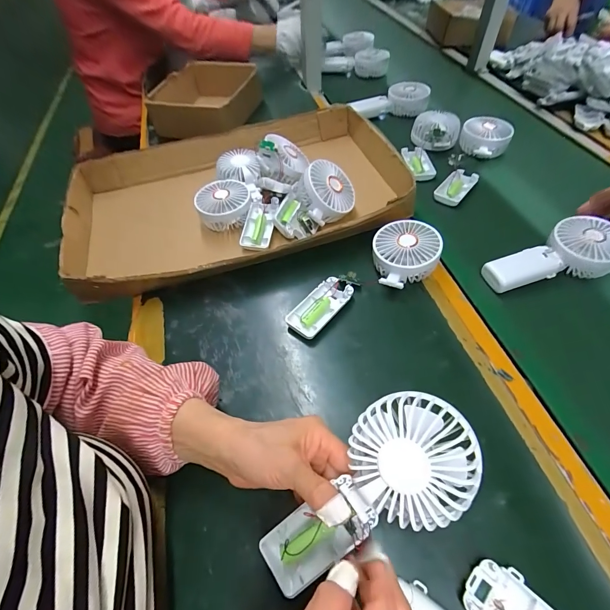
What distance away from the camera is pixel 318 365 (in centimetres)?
38.9

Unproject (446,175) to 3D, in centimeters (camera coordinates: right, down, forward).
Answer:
(25.4, -23.0, 60.7)

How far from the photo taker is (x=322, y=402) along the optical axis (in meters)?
0.365

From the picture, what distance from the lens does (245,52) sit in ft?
2.774

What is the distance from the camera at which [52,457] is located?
0.200m

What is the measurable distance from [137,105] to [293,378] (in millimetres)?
1095

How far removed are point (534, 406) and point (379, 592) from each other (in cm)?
25.4

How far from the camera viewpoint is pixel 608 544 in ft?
0.862

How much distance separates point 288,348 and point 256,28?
0.929 metres

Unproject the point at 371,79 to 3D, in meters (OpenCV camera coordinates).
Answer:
(0.181, -0.607, 0.935)

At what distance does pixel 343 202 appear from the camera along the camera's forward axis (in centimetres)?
50.1

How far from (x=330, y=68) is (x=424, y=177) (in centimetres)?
55.1

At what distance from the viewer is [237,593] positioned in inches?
10.36

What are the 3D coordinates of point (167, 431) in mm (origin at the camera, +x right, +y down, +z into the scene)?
(-113, 105, 271)

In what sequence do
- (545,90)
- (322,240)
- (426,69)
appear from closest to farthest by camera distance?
1. (322,240)
2. (545,90)
3. (426,69)

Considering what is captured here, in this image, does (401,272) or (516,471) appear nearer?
(516,471)

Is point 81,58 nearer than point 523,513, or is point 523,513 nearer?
point 523,513

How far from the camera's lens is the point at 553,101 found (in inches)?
29.23

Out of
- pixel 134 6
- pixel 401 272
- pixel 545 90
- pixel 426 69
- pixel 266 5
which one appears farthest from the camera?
pixel 266 5

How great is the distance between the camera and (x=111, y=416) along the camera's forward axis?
277 mm

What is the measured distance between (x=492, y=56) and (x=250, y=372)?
1.043 meters

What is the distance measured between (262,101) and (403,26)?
625mm

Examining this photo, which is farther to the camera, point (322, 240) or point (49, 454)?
point (322, 240)
